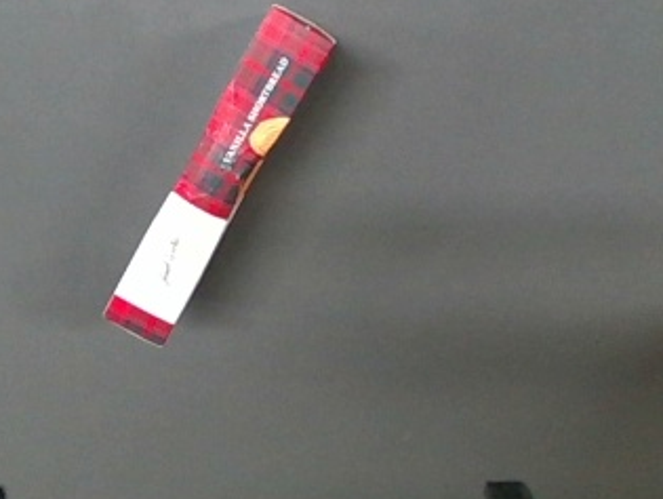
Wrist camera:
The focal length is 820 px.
The point at (102,1) lies at roughly 0.520m from the camera.
Relative to the camera, the point at (148,438) sits at a depth of 0.604m.
Along the camera's viewing axis, the point at (598,329) is 0.601m out.
The distance between the lens and the point at (190,493) is 0.618m.
Along the camera's viewing axis, the point at (91,135) is 0.545m out.
Seen from the camera, the point at (152,201) lies at a depth of 0.559m.
